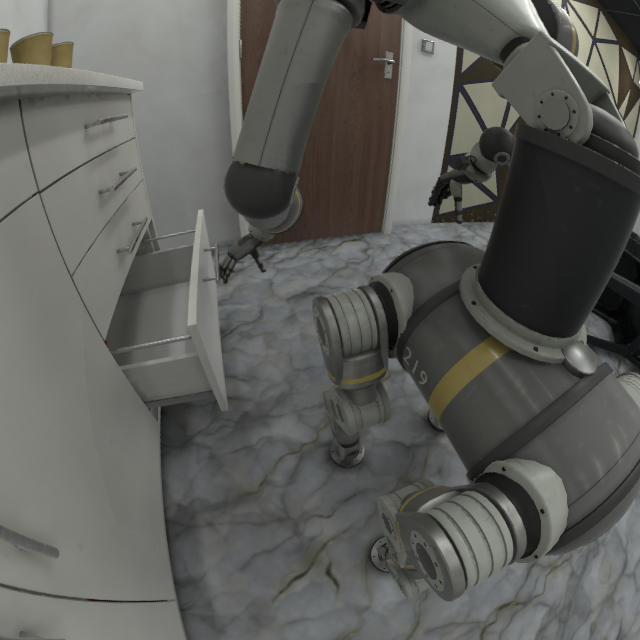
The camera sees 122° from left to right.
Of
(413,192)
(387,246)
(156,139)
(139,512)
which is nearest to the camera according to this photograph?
(139,512)

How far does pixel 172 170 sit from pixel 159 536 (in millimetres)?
1506

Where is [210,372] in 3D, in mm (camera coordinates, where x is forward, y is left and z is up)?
(590, 227, -109)

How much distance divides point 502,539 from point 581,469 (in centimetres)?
10.3

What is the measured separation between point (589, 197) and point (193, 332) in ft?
1.924

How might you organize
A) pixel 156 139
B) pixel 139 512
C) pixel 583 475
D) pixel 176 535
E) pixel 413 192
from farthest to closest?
pixel 413 192 → pixel 156 139 → pixel 176 535 → pixel 139 512 → pixel 583 475

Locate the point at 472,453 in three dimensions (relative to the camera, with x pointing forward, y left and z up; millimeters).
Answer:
(287, -172, -150)

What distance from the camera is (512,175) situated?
24.2 centimetres

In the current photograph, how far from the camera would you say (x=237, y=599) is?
1.503ft

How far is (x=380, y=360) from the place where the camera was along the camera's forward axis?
42.9 centimetres

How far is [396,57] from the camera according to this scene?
1075mm

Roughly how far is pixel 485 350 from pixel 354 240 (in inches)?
57.99

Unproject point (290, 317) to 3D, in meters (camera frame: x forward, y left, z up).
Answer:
(1.183, 0.116, 0.010)

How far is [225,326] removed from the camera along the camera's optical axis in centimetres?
113.5

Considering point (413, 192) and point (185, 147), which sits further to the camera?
point (413, 192)

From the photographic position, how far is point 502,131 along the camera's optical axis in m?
0.378

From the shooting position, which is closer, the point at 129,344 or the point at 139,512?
the point at 139,512

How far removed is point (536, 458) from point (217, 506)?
716 mm

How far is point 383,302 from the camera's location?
0.419 meters

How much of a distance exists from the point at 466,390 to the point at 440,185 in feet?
1.531

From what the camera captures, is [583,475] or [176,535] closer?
[583,475]

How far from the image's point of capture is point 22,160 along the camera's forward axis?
0.209 meters

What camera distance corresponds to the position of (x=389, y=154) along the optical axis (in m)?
1.449
